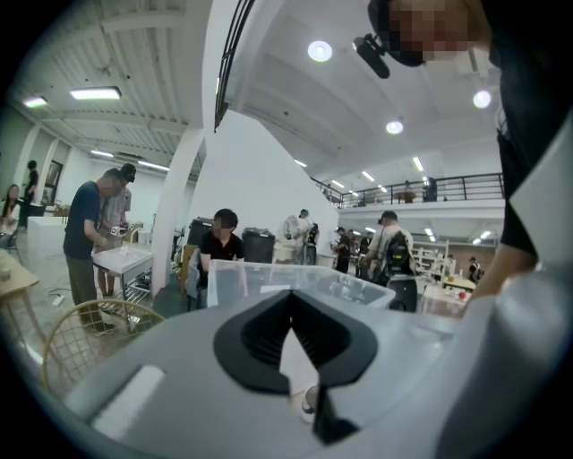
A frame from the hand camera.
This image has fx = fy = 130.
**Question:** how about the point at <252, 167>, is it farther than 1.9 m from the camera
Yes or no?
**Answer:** yes

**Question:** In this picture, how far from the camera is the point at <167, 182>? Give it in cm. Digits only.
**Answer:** 140.0

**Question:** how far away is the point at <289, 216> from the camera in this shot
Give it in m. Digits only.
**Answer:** 3.399

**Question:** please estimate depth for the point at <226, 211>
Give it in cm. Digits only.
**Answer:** 113.8

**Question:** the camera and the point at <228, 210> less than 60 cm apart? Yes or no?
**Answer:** no

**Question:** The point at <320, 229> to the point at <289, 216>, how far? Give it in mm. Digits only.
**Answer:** 1183

